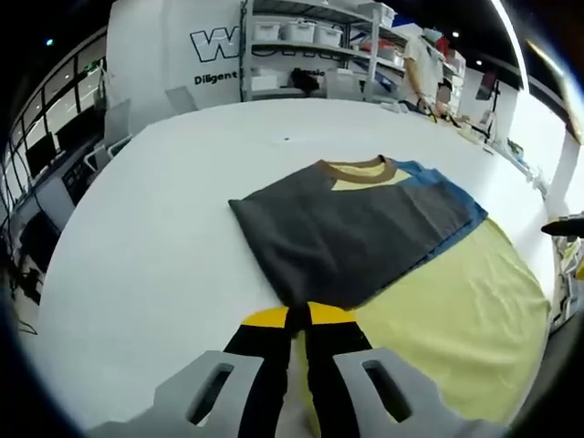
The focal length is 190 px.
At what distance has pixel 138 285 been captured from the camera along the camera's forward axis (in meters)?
0.123

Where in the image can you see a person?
(424, 63)

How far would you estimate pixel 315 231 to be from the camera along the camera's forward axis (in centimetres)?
16.6

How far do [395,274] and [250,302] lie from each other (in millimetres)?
115

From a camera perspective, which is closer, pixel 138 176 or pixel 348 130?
pixel 138 176

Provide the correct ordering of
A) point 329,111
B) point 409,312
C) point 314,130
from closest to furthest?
1. point 409,312
2. point 314,130
3. point 329,111

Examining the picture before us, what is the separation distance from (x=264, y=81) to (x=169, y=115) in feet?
3.704

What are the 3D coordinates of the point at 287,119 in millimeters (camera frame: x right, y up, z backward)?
(-24, 277, -487)

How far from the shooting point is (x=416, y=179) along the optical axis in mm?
255

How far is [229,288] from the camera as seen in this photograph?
0.441ft

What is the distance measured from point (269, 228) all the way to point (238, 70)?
2.540m

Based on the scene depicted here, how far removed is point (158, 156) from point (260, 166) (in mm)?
256

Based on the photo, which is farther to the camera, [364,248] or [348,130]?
[348,130]

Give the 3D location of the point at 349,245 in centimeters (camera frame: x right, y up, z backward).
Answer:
(4.3, -2.2, -15.5)

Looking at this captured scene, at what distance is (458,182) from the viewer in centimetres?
28.5

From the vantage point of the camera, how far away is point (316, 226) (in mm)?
171

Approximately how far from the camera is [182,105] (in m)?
1.269

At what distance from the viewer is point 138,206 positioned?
201 mm
